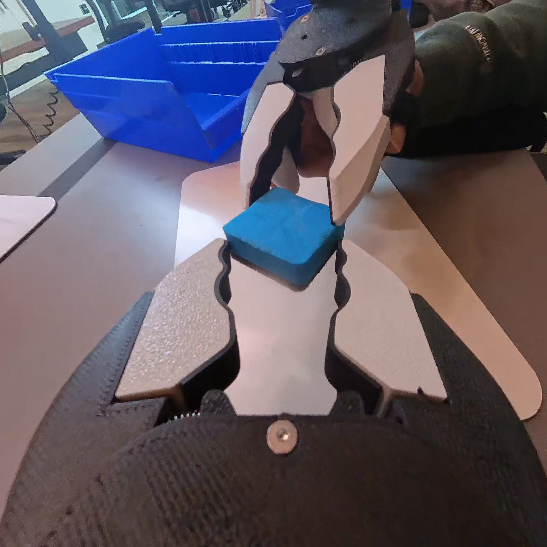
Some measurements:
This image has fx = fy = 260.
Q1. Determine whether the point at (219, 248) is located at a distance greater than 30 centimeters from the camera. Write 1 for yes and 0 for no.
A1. 0

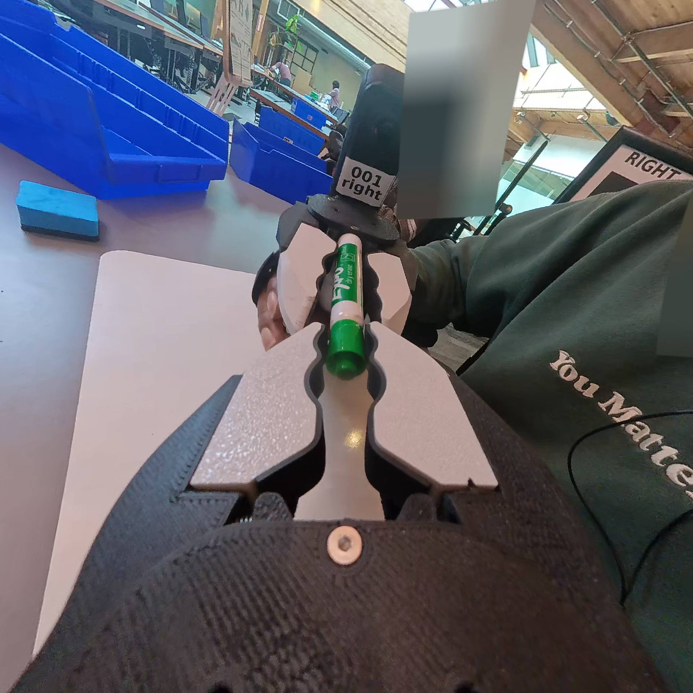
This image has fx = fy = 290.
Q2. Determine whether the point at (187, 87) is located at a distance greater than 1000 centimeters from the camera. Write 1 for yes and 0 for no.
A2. 0

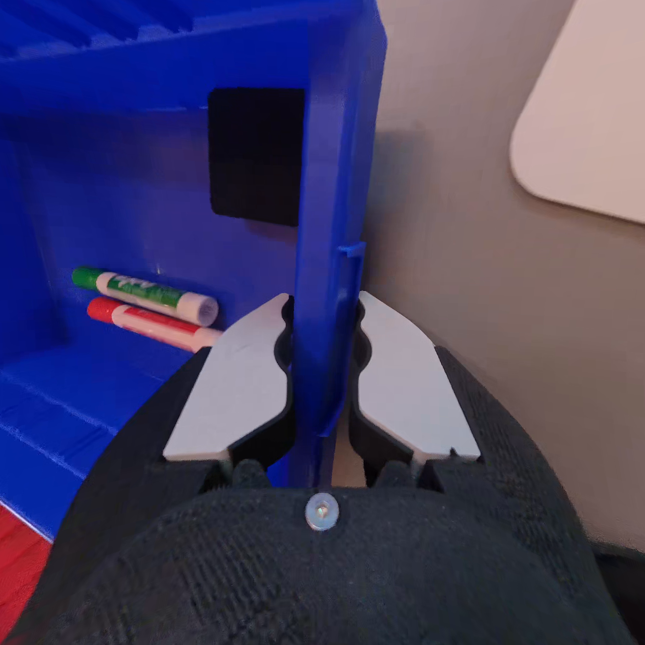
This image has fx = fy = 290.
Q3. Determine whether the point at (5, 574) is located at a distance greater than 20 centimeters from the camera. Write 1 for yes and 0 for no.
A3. 1

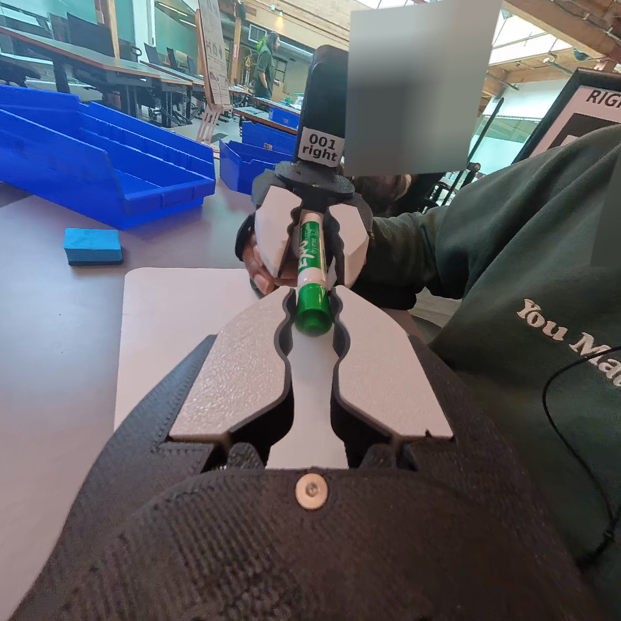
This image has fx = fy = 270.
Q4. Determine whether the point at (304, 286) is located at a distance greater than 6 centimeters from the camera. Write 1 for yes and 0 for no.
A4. 1

